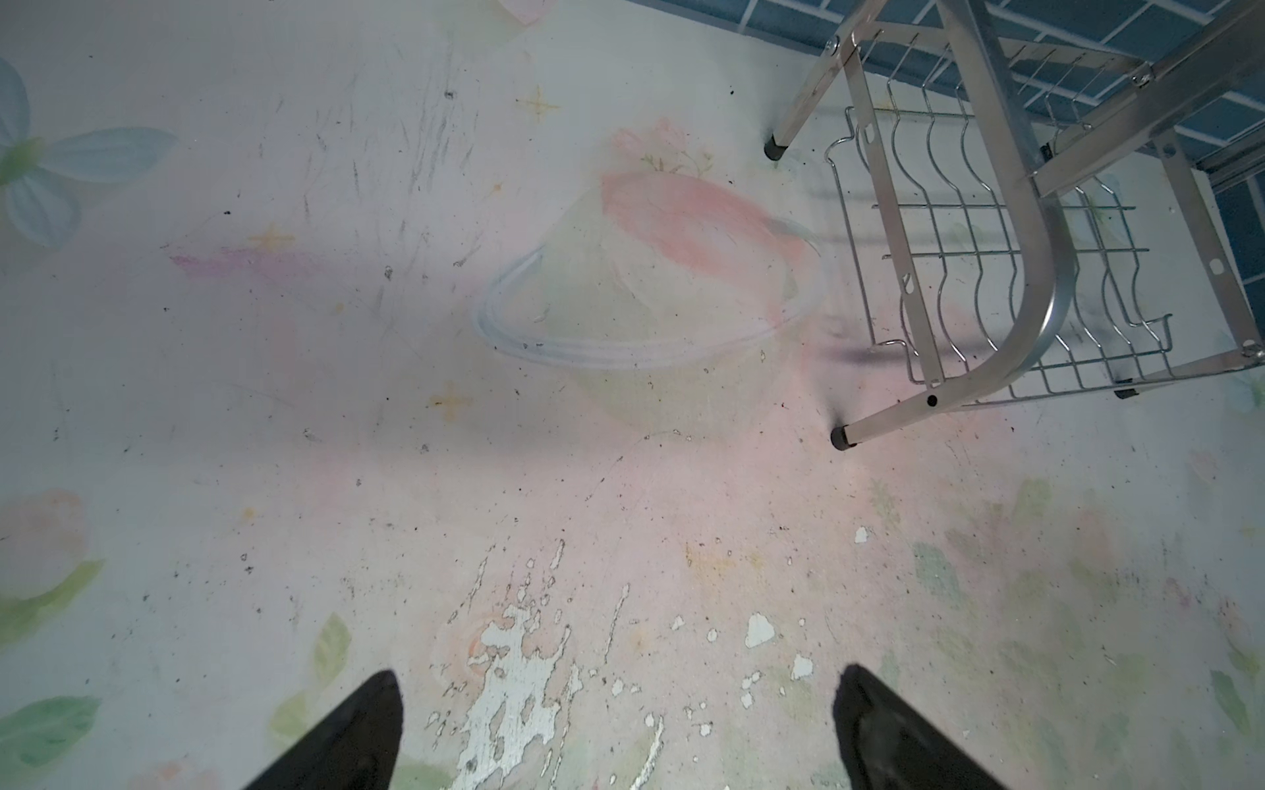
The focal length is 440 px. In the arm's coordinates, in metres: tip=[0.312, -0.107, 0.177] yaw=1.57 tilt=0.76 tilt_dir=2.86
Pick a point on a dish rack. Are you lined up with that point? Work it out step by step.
Dish rack: pixel (1043, 311)
Where the gripper would land if lowered vertically: (542, 595)
Error right in the picture ≈ 0.193 m
Error up in the picture ≈ 0.115 m
Picture right, in the arm's axes = (cos(yaw), sin(yaw)) = (cos(1.57), sin(1.57)) = (0.001, 1.000)
Picture up, in the arm's axes = (-sin(yaw), cos(yaw)) = (-1.000, 0.001)
Move = error right · picture right + error up · picture up = 0.193 · (0.001, 1.000) + 0.115 · (-1.000, 0.001) = (-0.115, 0.193) m
Goal = tip + move = (0.312, -0.107) + (-0.115, 0.193) = (0.197, 0.086) m
Distance to move = √((-0.115)² + 0.193²) = 0.225 m
Lined up (within 0.02 m)? 0.225 ≥ 0.02, so no
